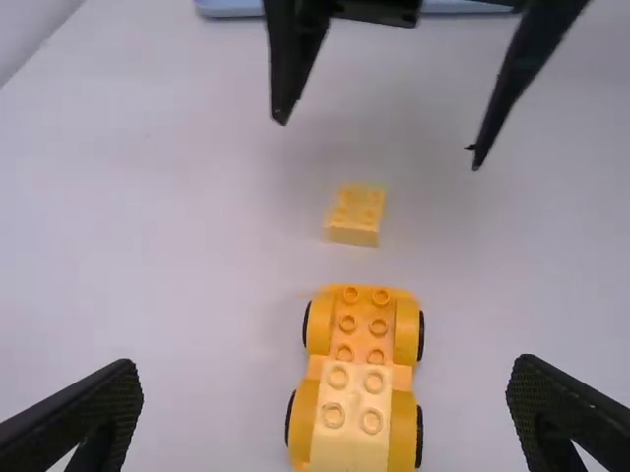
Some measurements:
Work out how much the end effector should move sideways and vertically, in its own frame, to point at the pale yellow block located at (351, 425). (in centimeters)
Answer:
1.1 cm to the right and 6.7 cm down.
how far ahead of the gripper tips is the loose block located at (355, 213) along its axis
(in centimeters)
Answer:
16.1 cm.
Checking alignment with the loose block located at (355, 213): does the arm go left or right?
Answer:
Right.
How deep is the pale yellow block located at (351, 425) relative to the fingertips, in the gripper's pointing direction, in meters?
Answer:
0.039 m.
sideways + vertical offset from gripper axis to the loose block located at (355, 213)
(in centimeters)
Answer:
2.0 cm to the right and 2.2 cm down.
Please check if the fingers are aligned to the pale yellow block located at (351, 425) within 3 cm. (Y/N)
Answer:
N.
